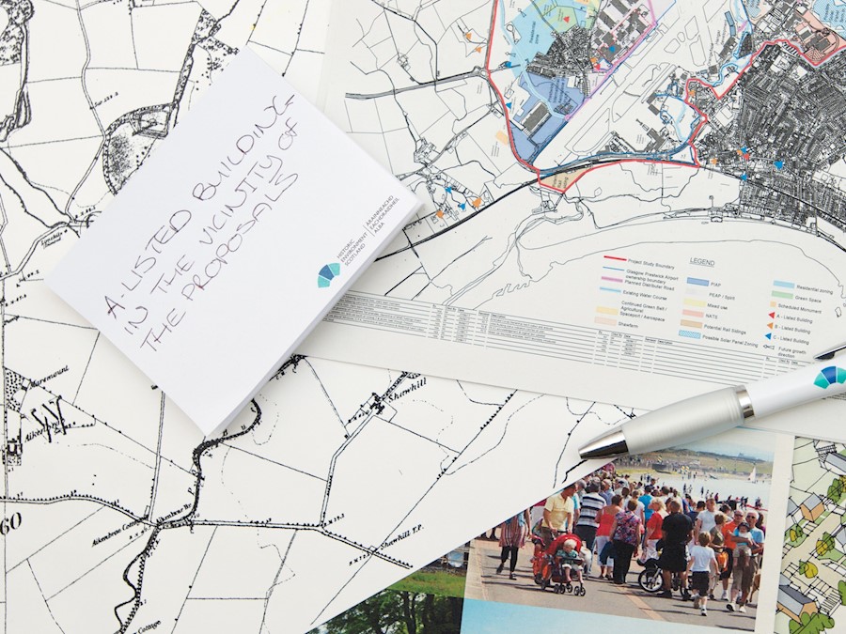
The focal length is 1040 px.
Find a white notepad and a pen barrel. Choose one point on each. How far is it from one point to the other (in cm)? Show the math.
White notepad: pixel (233, 240), depth ≈ 34.9 cm
Pen barrel: pixel (683, 421), depth ≈ 33.9 cm
Difference in the image plane ≈ 16.0 cm
Depth difference = 34.9 − 33.9 = 1.0 cm
Distance = √(difference in the image plane² + depth difference²) = √(16.0² + 1.0²) = 16.0 cm
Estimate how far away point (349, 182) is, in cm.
34.6
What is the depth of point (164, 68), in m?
0.359
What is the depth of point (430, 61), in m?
0.354
